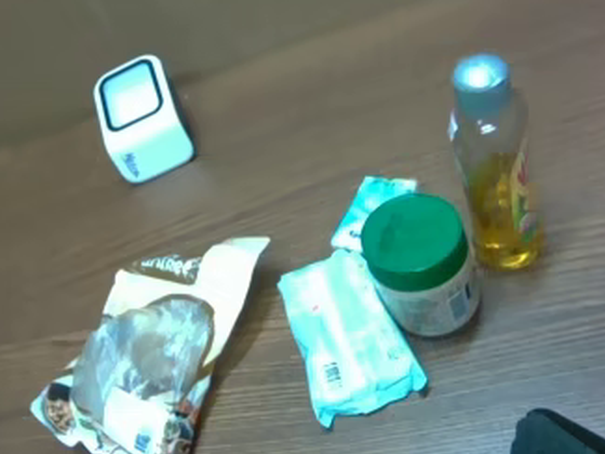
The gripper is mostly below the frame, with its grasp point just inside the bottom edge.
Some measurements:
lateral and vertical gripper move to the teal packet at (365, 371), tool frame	3.7 in to the right, then 7.7 in down
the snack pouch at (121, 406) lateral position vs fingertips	3.1 in to the left
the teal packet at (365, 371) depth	16.2 in
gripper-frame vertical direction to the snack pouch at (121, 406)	down
